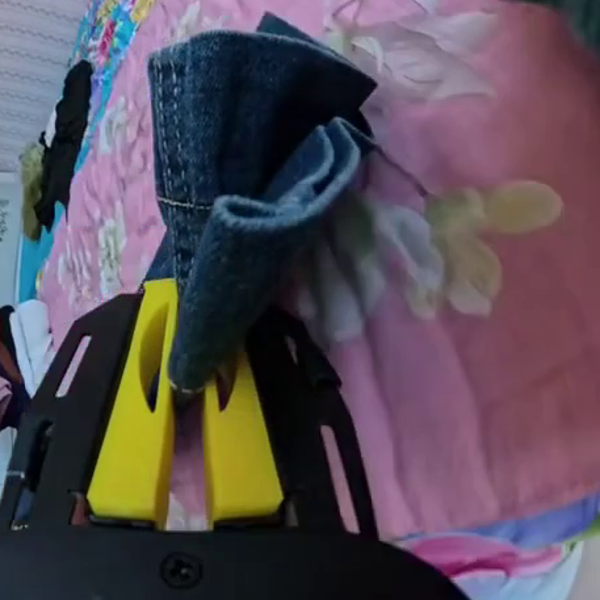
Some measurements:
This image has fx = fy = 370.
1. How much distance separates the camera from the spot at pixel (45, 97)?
About 146.2 centimetres from the camera.
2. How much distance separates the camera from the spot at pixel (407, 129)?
About 21.2 centimetres from the camera.
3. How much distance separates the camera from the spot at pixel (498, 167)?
About 17.5 centimetres from the camera.
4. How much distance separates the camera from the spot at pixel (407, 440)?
About 20.9 centimetres from the camera.
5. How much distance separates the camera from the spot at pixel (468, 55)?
About 18.1 centimetres from the camera.
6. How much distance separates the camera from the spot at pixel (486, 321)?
About 18.3 centimetres from the camera.
